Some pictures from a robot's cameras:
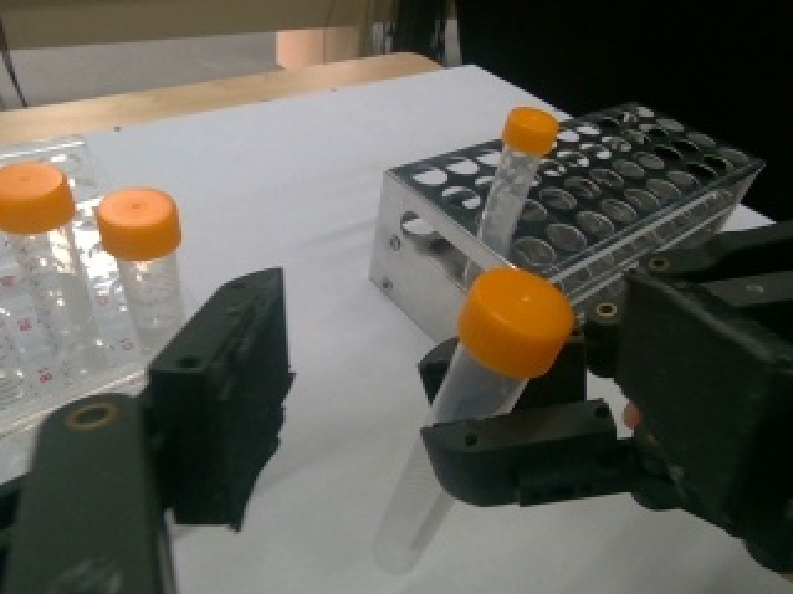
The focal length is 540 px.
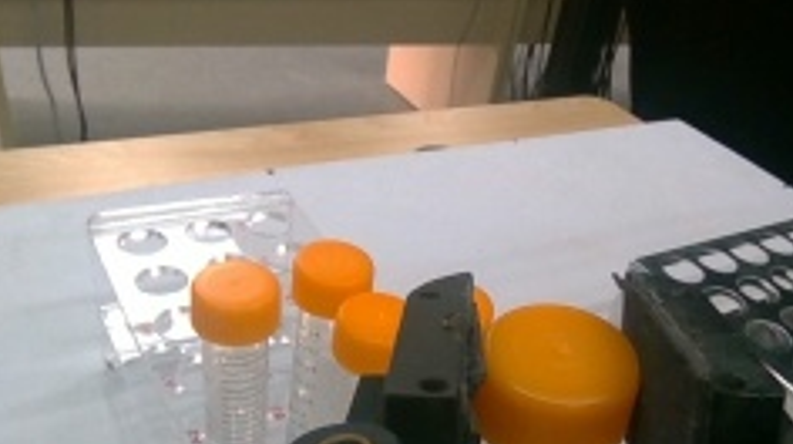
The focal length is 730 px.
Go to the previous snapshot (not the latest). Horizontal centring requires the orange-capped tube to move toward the right.
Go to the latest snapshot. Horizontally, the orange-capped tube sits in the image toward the right.
